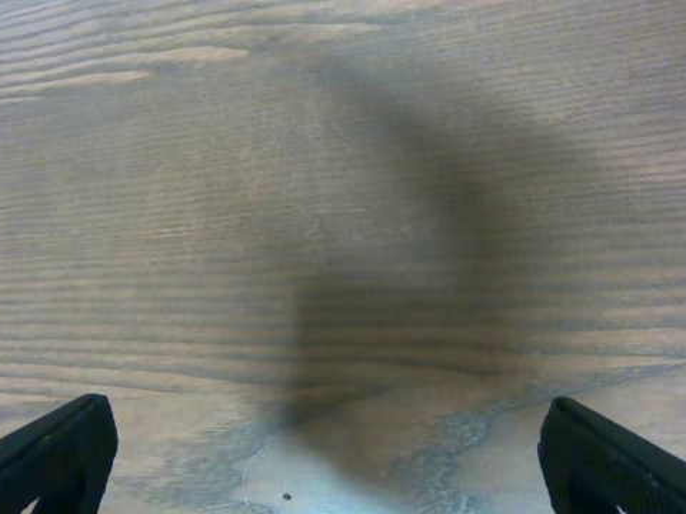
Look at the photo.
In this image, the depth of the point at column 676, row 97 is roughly 20.4 cm.
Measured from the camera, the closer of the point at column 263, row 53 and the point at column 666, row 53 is the point at column 666, row 53.
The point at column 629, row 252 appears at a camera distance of 18.9 cm.
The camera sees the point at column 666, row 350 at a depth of 17.6 cm.
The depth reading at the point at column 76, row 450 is 8.3 cm.
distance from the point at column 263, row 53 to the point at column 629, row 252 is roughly 20.4 cm
